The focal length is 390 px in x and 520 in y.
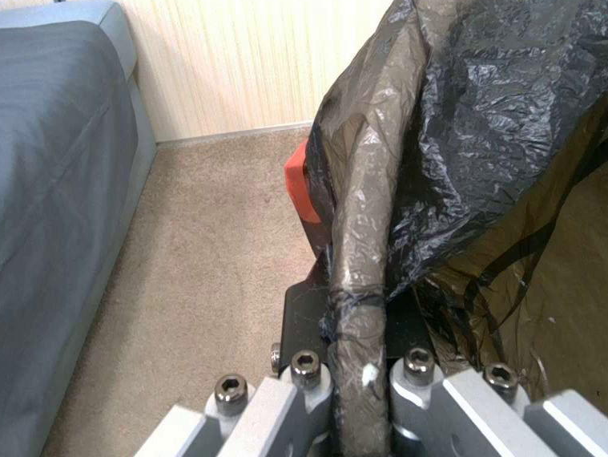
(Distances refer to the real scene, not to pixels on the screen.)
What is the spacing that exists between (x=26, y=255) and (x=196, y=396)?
0.920 feet

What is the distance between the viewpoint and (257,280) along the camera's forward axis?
2.437 feet

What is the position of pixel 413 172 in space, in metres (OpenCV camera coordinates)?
(0.035, -0.013, 0.123)

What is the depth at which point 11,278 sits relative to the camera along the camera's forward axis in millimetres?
480

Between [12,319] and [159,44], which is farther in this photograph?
[159,44]

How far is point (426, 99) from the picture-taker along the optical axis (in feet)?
0.408

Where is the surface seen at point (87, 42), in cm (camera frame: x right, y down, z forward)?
(-39.2, -25.2, 71.8)

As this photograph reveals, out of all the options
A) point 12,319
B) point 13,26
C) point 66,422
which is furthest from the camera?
point 13,26

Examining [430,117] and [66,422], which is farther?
[66,422]

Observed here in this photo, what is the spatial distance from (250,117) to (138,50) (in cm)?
27.8

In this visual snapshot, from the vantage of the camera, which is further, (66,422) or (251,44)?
(251,44)

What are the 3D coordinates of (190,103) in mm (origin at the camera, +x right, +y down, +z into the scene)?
(-282, -234, 983)

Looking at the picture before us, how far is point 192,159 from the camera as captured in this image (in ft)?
3.269

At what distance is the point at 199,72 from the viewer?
0.941 metres

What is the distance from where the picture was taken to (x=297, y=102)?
0.988 meters

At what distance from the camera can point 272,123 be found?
101.7cm

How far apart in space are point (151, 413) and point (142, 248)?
0.301 metres

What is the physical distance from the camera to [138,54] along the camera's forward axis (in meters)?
0.914

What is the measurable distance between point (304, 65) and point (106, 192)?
1.604 ft

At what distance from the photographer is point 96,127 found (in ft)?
2.249

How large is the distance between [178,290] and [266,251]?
17.7cm

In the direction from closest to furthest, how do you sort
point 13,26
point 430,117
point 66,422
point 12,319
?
point 430,117 → point 12,319 → point 66,422 → point 13,26

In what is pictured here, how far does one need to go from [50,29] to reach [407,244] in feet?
2.782
